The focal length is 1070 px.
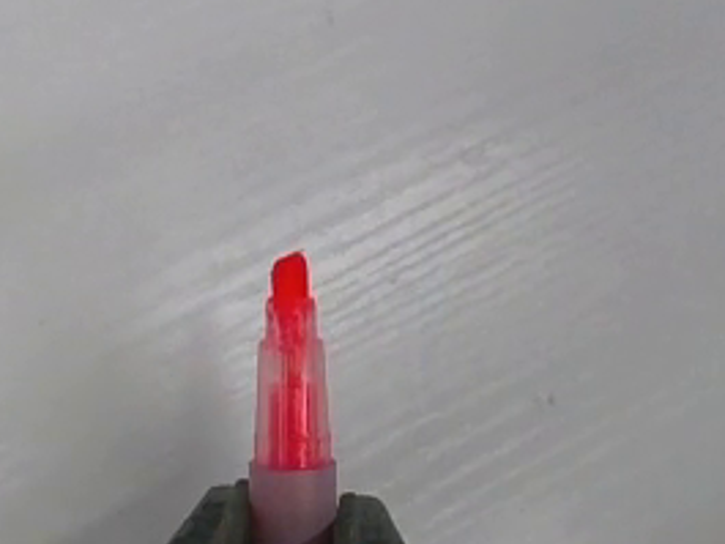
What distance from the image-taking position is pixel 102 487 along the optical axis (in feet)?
0.539

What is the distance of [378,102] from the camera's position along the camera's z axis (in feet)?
0.599

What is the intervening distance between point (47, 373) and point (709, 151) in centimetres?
12.2

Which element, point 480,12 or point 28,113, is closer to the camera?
point 28,113

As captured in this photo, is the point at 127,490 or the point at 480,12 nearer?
the point at 127,490

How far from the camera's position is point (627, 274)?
7.50 inches

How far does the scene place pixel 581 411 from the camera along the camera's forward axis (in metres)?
0.186

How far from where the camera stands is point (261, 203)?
176 millimetres

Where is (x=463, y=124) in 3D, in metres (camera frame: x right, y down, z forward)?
(0.017, -0.025, 0.186)

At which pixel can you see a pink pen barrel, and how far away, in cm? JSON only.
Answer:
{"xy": [294, 405], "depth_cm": 13.3}

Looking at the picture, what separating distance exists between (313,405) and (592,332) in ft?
0.232

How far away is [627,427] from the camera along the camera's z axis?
0.615 ft

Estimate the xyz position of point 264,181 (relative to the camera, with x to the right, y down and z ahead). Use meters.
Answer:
(-0.016, -0.014, 0.176)

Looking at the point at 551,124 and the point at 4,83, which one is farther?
the point at 551,124

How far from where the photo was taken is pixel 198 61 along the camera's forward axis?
176 mm

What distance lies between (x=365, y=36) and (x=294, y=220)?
33mm

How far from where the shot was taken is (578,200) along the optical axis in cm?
19.0

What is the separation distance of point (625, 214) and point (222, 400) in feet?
0.256
